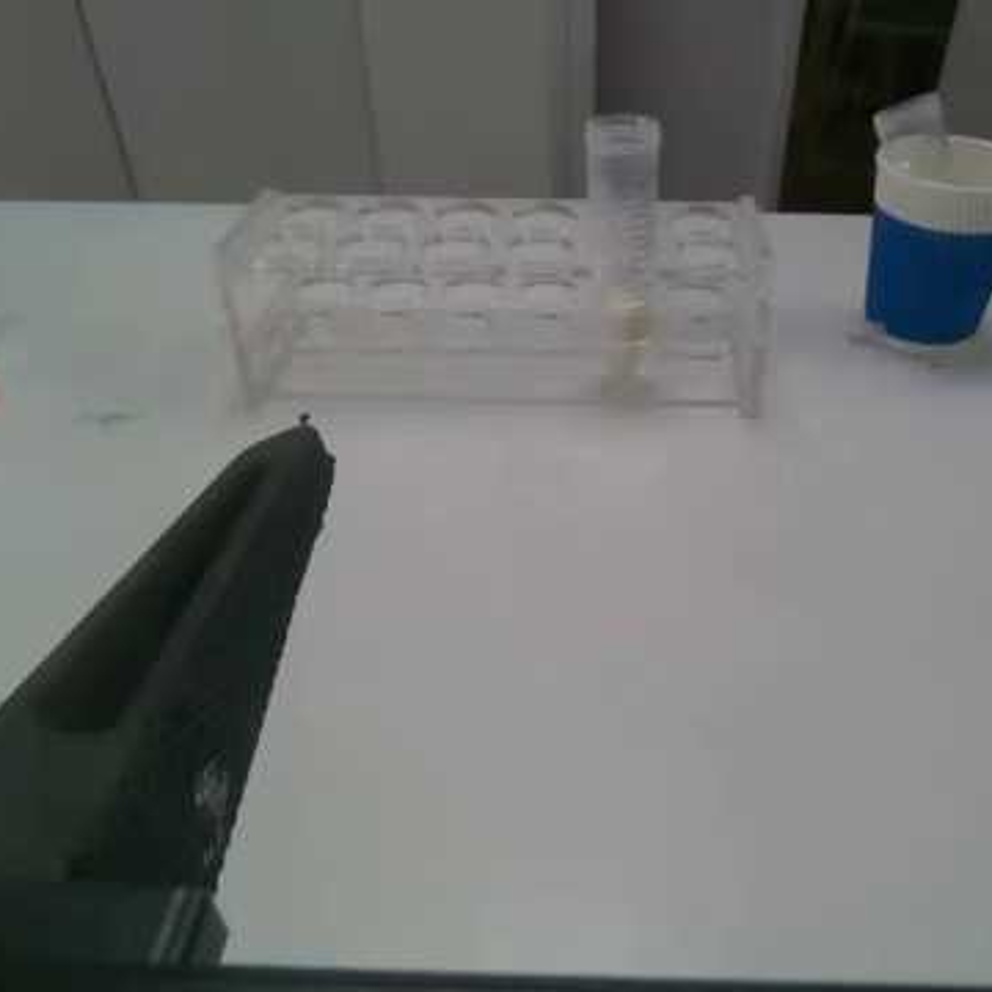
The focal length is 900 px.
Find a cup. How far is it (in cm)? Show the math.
Position in the image: (960, 191)
Endpoints: (947, 346), (963, 140)
Span in pixels = sqrt((963 - 947)^2 + (346 - 140)^2) = 207 px
Real span ≈ 10.0 cm
Depth = focal length * real span / span in pixels = 900 * 10.0 / 207 = 43.5 cm
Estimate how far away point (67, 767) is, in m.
0.073
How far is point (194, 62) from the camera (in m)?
1.272
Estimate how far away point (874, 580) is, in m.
0.333
